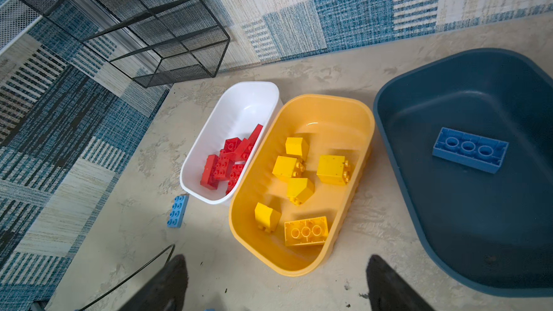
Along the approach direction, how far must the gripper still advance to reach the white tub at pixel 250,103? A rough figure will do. 44 centimeters
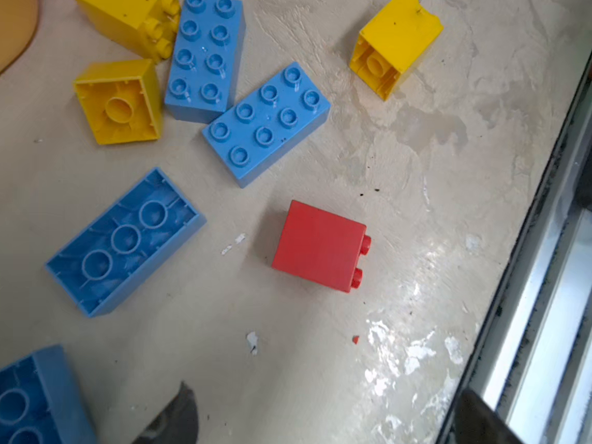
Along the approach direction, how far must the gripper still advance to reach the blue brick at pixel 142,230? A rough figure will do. 9 centimeters
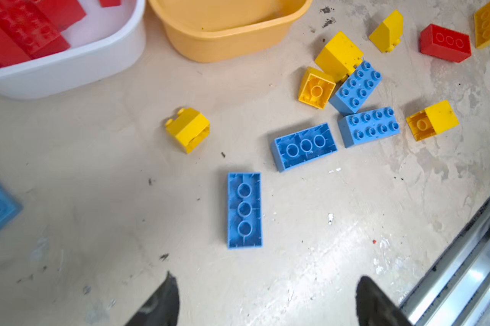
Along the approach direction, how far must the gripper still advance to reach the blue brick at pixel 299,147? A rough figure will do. 17 centimeters
